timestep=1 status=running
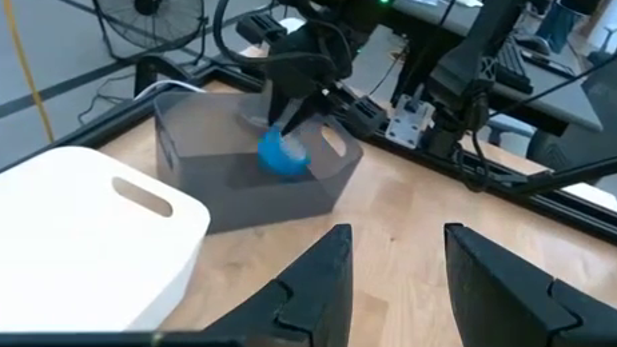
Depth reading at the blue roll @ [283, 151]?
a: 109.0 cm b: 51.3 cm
b

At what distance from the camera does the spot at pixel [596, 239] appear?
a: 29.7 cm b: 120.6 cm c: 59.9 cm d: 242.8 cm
c

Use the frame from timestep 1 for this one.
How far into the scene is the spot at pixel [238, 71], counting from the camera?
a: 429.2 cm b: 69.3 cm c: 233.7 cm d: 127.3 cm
b

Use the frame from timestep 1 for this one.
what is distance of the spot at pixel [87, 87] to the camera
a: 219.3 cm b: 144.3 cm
a

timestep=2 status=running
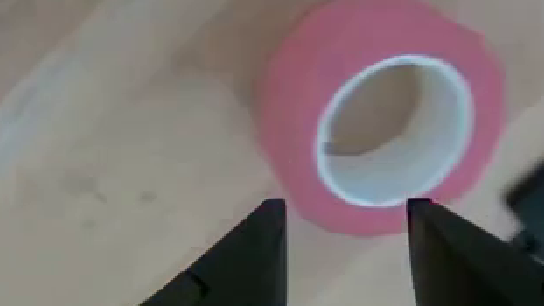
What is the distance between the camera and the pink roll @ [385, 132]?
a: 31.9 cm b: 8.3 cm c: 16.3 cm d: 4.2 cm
c

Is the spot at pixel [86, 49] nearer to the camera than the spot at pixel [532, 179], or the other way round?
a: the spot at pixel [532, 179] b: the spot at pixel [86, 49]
b

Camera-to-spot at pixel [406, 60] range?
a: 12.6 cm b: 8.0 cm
a

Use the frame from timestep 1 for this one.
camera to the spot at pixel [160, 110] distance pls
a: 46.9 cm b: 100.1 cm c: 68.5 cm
a

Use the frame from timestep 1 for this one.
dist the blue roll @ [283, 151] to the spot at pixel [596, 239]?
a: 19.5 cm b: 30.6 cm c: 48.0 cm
c

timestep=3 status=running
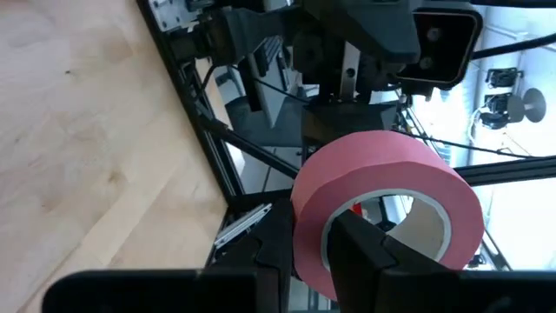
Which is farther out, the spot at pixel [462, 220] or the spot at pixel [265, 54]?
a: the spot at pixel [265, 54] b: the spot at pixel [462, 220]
a

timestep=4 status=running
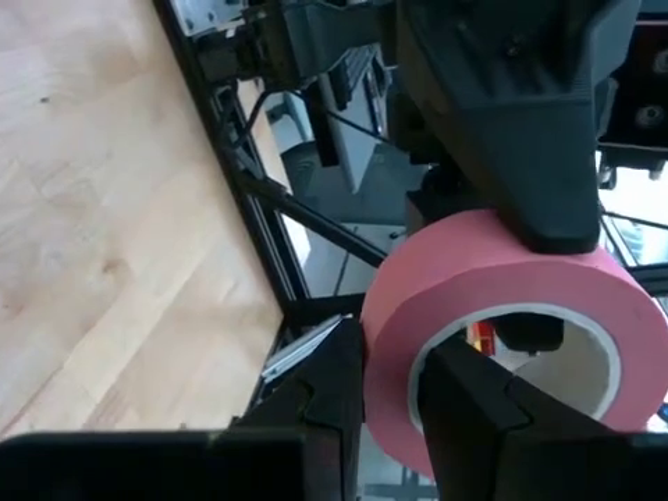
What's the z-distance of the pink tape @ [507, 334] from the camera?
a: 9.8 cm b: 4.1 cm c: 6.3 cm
a

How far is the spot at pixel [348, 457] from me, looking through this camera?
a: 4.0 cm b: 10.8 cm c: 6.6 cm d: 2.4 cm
c

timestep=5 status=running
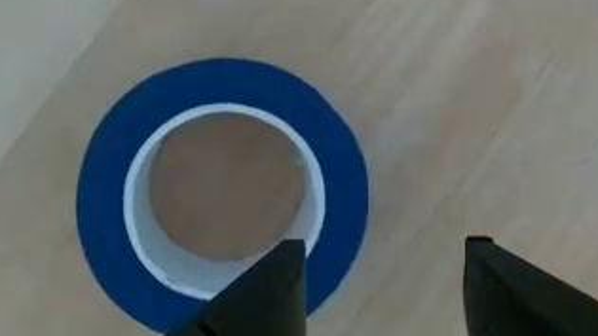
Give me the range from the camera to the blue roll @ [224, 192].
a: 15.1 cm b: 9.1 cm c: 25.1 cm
a

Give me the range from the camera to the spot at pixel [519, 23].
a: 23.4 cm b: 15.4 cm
b

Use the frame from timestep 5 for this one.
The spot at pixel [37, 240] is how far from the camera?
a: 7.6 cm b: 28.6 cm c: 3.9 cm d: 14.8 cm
d

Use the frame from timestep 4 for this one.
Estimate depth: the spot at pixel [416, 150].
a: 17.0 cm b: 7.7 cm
a

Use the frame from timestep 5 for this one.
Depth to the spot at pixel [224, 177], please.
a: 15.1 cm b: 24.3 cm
a

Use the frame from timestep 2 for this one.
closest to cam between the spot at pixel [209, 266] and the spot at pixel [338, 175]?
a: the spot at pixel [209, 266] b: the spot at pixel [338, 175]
a

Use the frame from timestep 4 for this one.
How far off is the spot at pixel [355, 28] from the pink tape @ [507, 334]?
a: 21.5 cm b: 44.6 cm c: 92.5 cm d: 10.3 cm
b

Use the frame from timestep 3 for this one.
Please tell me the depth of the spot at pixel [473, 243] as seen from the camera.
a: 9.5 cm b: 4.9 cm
a

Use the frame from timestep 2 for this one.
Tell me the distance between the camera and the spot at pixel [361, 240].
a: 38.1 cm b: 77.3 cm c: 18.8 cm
c

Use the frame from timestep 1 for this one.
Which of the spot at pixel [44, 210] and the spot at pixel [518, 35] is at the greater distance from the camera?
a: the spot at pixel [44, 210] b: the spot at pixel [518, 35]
b

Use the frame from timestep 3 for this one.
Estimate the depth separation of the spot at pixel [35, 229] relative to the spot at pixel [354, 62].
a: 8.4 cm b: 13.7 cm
a

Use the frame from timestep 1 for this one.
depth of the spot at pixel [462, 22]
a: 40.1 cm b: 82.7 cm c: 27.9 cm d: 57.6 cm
b

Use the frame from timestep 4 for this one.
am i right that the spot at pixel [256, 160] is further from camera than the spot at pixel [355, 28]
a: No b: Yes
b

